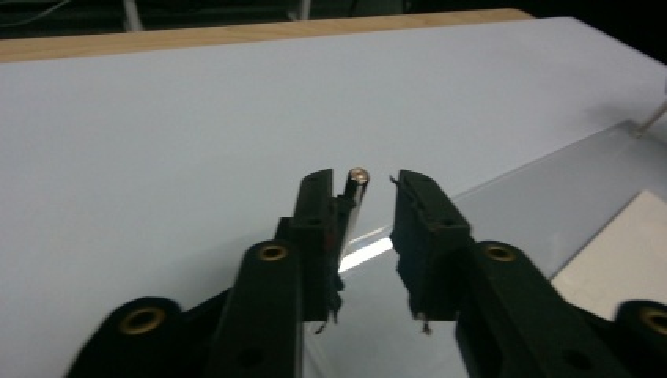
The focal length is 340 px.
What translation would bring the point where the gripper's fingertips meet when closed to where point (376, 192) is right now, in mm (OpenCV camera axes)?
(14, 0, 74)

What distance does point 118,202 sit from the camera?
153 mm

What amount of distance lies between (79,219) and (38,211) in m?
0.02

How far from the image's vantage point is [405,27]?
0.40 m

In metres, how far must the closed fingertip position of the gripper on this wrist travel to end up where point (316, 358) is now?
0.06

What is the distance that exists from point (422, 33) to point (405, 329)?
312 millimetres

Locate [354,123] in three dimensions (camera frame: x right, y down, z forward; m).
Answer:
(0.014, -0.043, 0.225)

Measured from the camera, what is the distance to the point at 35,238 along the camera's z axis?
5.33 inches

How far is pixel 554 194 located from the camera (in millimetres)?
213

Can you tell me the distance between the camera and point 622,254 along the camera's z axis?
18.8 cm

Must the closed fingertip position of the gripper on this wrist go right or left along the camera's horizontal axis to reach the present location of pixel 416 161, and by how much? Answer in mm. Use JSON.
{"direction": "right", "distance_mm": 41}

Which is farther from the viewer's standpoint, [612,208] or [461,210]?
[612,208]

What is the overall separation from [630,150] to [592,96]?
0.08 m

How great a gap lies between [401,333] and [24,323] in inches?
5.31

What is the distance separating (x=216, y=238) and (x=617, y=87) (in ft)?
1.39

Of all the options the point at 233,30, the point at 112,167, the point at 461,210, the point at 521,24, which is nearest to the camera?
the point at 112,167

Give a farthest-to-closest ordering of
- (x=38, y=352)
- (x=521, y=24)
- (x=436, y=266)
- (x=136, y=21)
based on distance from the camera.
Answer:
(x=136, y=21)
(x=521, y=24)
(x=38, y=352)
(x=436, y=266)

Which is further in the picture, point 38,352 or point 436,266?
point 38,352

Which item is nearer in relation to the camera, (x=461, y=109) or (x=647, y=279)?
(x=647, y=279)

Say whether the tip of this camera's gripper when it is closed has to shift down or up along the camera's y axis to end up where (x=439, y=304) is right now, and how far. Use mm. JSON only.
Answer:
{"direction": "down", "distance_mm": 26}

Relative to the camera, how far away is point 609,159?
0.25 metres

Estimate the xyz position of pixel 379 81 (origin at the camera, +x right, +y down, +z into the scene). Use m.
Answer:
(0.036, -0.085, 0.269)

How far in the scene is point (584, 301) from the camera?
16.2cm

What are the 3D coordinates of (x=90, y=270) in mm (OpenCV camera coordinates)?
(-94, 31, 131)

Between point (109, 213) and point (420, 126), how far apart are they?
19.0cm

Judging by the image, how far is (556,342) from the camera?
0.162 ft

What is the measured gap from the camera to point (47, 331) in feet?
0.38
